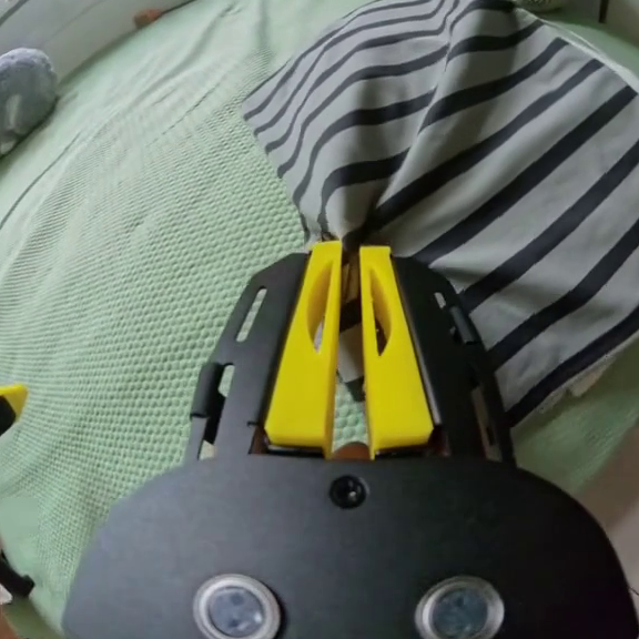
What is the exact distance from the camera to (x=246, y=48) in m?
0.38

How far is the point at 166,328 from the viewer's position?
22.4 centimetres

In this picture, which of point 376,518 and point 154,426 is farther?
point 154,426

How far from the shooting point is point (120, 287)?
0.25 meters

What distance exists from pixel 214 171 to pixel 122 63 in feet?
2.62

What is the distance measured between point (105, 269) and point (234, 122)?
0.20m

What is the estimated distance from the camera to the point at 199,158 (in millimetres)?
282

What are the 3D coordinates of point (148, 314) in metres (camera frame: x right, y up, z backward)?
(-0.137, -0.001, -0.232)

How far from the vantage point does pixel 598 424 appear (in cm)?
16.1

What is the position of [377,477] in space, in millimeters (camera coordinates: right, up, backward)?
(10, -29, -52)

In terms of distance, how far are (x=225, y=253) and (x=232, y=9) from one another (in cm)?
77.7

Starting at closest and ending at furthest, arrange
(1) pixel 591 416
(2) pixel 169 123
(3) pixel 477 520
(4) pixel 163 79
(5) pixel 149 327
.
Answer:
(3) pixel 477 520, (1) pixel 591 416, (5) pixel 149 327, (2) pixel 169 123, (4) pixel 163 79

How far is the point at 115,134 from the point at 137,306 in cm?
35.0

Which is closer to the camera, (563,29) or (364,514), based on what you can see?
(364,514)

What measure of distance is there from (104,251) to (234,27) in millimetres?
549

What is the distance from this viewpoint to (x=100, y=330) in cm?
24.4

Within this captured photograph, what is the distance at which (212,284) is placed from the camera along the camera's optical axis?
231 mm

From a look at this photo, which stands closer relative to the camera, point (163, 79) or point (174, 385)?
point (174, 385)

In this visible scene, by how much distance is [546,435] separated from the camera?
0.529 ft

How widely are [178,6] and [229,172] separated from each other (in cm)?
127.0

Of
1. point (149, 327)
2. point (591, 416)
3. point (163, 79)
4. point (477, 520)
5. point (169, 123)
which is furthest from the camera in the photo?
point (163, 79)

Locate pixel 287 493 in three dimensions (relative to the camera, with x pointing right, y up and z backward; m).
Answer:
(-0.006, -0.031, -0.052)

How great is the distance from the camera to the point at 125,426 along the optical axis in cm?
21.3
